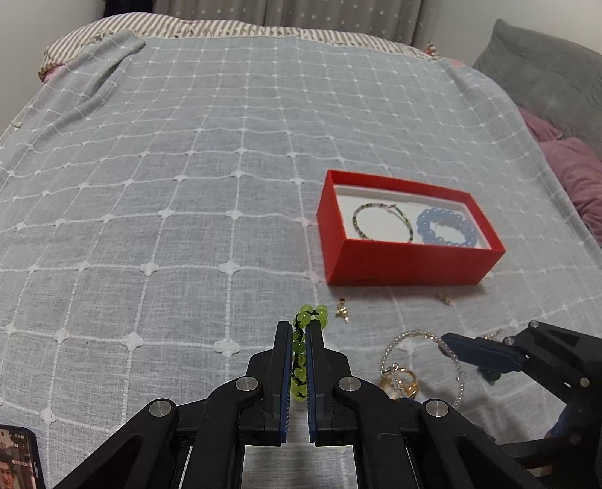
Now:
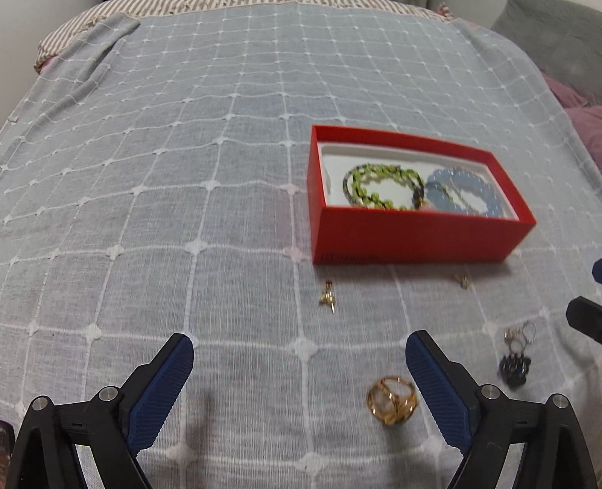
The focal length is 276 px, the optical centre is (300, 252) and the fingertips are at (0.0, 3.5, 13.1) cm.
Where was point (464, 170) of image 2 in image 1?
[446, 209]
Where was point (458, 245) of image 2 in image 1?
[442, 269]
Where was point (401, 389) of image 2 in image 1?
[406, 378]
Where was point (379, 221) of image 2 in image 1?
[385, 251]
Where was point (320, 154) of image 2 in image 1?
[336, 195]
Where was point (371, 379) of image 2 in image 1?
[381, 372]
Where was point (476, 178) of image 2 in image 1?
[457, 215]
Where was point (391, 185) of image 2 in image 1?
[390, 222]
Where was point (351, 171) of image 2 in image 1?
[358, 210]
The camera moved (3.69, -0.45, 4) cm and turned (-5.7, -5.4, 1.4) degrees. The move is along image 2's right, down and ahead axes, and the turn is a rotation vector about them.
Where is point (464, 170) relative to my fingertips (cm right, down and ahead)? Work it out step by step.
Same point in image 1: (446, 209)
Lens distortion: too large to triangulate
Estimated depth ≈ 19.6 cm
Right of the camera ≈ 13.8 cm
Down from the camera ≈ -6.9 cm
From the fingertips = (right, down, depth) - fingertips = (13.8, -6.9, 19.6) - (0.0, 3.5, 13.1) = (13.8, -10.4, 6.5) cm
Between the fingers? no
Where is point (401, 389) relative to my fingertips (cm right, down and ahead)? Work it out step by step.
Same point in image 1: (406, 378)
Lens distortion: large, but it mostly cancels out here
Without the rotation = (406, 378) rotated by (5.7, 5.4, -1.4) degrees = (435, 348)
Disparity in y = 348 - 389 = -41 px
Pixels from centre = 348 - 252 = 96 px
Depth = (focal length · move down - pixels from centre · move ahead) / disparity = (276 · (-0.45) - 96 · 4) / (-41) = (-124.2 - 384) / (-41) = -508.2 / (-41) = 12.4 cm
Right of the camera ≈ 5.2 cm
Down from the camera ≈ 7.2 cm
From the fingertips = (right, down, depth) - fingertips = (5.2, 7.2, 12.4) - (0.0, 3.5, 13.1) = (5.2, 3.7, -0.7) cm
Between the fingers? no
